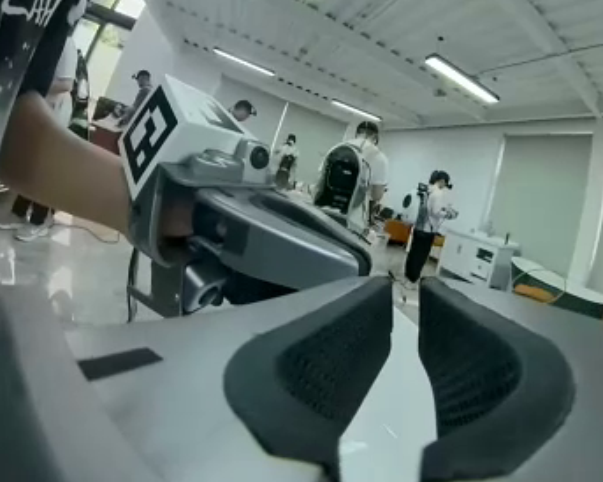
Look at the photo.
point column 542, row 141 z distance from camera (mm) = 2733
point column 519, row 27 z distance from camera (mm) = 1343
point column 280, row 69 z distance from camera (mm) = 4851
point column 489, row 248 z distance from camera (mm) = 3276
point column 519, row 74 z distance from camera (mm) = 2074
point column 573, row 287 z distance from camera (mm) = 2123
